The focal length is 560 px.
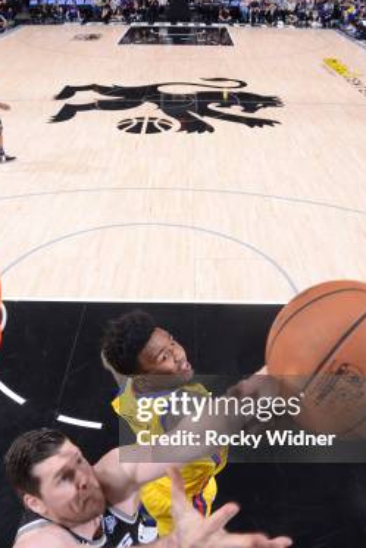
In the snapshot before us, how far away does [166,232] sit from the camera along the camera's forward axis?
5756 millimetres

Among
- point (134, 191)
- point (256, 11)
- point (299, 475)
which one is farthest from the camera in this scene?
point (256, 11)

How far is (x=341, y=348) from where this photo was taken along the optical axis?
2333 millimetres

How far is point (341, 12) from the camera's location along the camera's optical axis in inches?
802

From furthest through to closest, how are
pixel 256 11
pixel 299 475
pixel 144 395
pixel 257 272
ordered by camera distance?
pixel 256 11
pixel 257 272
pixel 299 475
pixel 144 395

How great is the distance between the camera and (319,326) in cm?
242

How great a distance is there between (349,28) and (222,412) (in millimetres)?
20333

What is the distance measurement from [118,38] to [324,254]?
1383 centimetres

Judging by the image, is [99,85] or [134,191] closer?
[134,191]

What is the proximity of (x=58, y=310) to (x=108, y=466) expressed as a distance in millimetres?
2612

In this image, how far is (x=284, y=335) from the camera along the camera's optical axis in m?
2.50

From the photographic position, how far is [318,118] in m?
9.62

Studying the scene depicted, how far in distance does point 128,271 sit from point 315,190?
9.62 feet

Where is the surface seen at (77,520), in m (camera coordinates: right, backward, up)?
(-0.31, -1.68, -0.73)

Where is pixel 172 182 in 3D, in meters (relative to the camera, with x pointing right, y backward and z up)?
(-0.13, -6.95, 1.13)

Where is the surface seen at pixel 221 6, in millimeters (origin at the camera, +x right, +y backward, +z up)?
(1414, -20631, 9883)

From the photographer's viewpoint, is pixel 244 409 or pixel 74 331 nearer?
pixel 244 409

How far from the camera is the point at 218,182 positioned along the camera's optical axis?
6970mm

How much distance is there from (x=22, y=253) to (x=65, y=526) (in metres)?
4.00

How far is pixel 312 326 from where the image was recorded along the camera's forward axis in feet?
7.97

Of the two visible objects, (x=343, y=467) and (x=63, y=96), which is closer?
(x=343, y=467)

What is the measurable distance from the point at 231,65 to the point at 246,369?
1101 cm

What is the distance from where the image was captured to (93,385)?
12.0 ft
